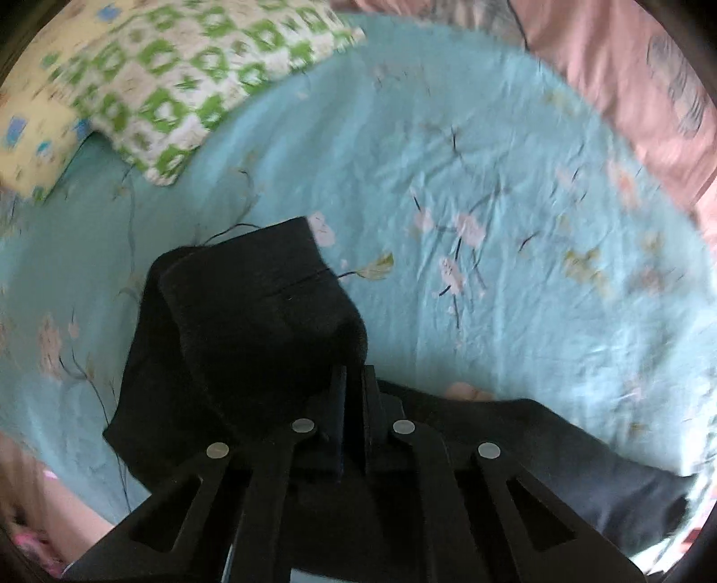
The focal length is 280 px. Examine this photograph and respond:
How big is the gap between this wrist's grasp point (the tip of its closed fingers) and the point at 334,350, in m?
0.01

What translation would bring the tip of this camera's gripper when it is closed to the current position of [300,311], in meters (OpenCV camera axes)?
(-0.025, -0.030, 0.006)

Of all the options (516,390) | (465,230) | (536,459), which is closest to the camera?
(536,459)

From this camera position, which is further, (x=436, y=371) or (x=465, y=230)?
(x=465, y=230)

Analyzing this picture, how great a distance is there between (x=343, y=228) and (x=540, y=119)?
1.014 feet

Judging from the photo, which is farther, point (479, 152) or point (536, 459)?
point (479, 152)

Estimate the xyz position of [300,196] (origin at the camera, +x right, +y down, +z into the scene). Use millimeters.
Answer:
(-39, -79, 195)

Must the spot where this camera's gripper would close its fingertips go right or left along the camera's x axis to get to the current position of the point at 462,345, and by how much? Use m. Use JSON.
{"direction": "right", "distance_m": 0.073}

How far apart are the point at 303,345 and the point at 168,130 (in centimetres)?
24.3

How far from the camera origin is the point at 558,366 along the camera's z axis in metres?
0.17

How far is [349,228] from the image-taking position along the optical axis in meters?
0.19

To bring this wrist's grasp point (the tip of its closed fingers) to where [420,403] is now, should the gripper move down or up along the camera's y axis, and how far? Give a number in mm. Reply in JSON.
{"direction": "down", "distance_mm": 21}

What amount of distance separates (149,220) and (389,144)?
0.728ft

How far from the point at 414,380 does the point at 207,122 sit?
303 mm

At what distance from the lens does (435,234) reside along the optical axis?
0.19 metres

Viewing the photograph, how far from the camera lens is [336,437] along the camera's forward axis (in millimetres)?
74

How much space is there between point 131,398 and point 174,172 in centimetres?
19.9

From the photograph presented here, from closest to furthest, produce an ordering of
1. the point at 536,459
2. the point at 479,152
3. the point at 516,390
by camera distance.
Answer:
the point at 536,459 → the point at 516,390 → the point at 479,152

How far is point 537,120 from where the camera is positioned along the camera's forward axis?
0.23 meters

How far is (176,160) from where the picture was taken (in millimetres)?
205

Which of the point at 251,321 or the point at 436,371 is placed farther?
the point at 436,371

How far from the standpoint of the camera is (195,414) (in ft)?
0.41

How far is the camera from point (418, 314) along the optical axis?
0.18 meters

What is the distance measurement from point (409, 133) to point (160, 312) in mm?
247

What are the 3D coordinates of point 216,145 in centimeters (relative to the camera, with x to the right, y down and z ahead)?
(-12.9, -14.8, 20.9)

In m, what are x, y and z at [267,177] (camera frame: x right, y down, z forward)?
(-0.068, -0.099, 0.199)

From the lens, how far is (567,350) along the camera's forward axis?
0.563 ft
